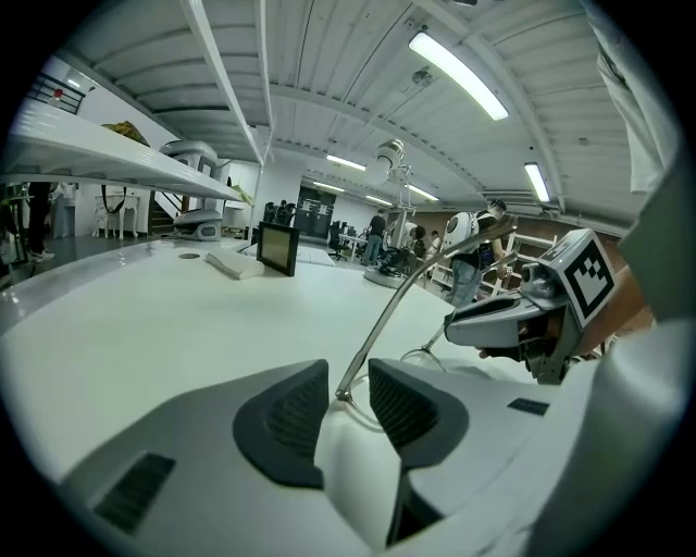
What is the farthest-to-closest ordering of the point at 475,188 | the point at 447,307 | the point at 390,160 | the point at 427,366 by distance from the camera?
the point at 475,188, the point at 447,307, the point at 390,160, the point at 427,366

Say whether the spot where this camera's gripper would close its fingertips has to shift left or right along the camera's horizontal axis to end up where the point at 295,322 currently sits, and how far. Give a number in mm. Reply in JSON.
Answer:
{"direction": "left", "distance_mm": 73}

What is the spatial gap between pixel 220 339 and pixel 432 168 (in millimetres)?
4357

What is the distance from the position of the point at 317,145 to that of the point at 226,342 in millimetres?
4574

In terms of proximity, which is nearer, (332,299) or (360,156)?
(332,299)

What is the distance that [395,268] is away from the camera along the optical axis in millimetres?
490

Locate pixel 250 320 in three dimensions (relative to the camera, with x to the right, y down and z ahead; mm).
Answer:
(-118, 56, 184)

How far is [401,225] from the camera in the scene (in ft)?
1.545

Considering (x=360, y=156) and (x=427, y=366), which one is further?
(x=360, y=156)

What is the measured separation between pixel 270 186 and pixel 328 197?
175.2 cm

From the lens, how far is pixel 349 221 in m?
4.658

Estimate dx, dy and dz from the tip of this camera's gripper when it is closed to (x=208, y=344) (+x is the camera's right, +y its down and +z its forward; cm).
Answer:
(-14.2, 1.4, 1.7)

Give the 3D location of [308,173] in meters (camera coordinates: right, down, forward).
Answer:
(-1.087, -2.994, 4.295)

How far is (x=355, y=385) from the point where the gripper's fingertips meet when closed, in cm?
4.9

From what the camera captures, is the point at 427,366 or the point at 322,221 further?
the point at 322,221

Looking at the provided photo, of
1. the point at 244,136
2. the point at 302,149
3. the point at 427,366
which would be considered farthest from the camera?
the point at 302,149

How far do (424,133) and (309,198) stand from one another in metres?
3.427

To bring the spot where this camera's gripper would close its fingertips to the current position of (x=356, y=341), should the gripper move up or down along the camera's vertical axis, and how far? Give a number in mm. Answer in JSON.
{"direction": "down", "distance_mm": 28}

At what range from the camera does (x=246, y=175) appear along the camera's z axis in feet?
12.445

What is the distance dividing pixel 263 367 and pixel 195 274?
0.865 ft

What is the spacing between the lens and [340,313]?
0.255 m

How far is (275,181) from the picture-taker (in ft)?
13.672

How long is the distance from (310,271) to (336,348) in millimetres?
298

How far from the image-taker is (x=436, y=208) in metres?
4.282

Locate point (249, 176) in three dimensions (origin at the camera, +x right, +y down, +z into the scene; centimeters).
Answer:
(-270.6, -279.8, 384.2)

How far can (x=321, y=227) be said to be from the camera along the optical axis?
4.773 metres

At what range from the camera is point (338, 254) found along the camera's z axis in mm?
4672
